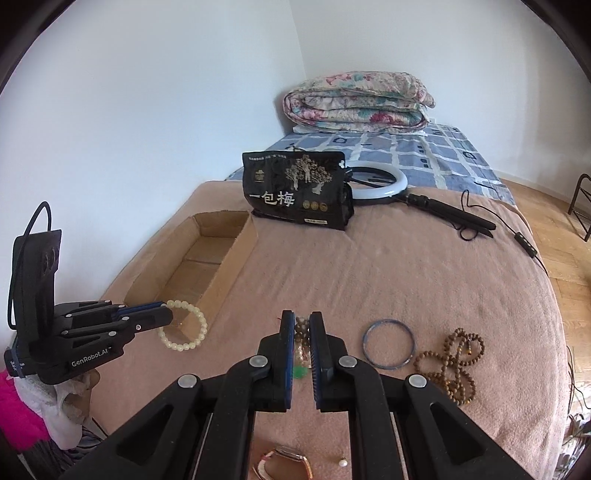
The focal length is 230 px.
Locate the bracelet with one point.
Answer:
(184, 326)

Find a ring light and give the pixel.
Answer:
(381, 185)

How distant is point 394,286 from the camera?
1.034 feet

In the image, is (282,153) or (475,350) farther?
(282,153)

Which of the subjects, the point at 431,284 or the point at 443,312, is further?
the point at 431,284

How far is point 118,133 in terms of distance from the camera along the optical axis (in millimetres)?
416

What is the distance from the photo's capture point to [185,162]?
65.5 centimetres

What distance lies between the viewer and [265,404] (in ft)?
0.186

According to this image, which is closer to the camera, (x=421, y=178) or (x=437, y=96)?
(x=421, y=178)

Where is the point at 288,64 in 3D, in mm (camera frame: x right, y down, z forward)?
(-42, -1064, 1081)

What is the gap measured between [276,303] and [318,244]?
0.141 m

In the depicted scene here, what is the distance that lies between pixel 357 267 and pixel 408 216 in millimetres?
186

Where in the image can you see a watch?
(284, 465)

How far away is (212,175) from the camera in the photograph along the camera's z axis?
0.780m

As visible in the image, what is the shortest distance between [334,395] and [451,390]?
23.7cm

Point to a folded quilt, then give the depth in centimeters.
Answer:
(356,101), 93.3 centimeters

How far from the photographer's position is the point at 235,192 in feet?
2.171

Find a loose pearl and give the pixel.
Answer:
(343, 462)

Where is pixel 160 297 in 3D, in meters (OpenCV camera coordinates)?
(-0.265, 0.107, 0.380)

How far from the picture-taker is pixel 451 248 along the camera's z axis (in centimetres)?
34.8

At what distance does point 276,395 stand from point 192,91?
84.7 centimetres

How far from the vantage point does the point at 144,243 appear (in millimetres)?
561

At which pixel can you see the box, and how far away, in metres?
(206, 266), 0.422 metres
